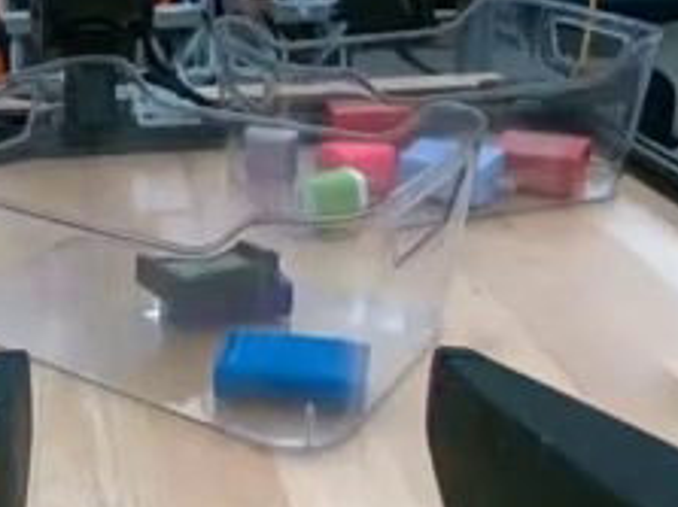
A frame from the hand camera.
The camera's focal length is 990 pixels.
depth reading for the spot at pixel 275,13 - 232.7 cm
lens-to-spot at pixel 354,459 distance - 39.3 cm
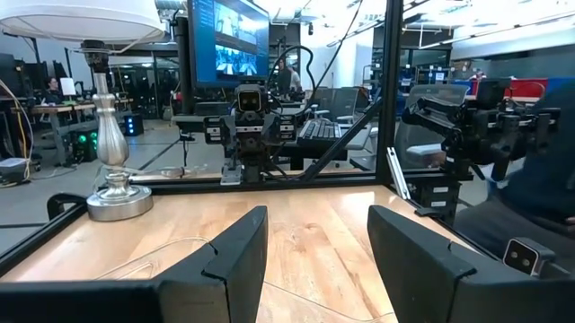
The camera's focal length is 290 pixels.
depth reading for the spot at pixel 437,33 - 508.9 cm
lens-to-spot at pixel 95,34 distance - 51.7 cm
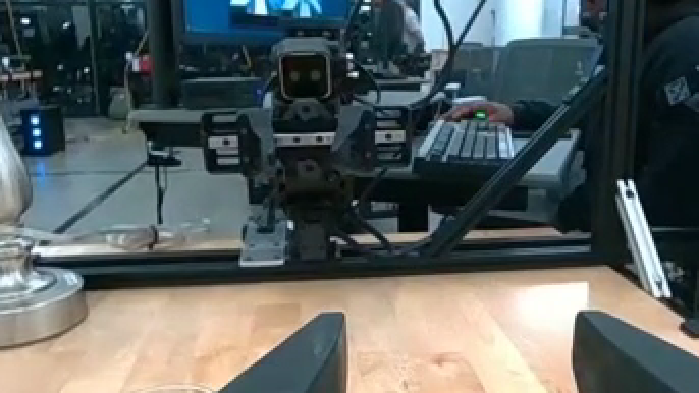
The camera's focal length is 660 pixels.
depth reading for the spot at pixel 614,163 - 76.2 cm
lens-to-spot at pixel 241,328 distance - 63.0 cm
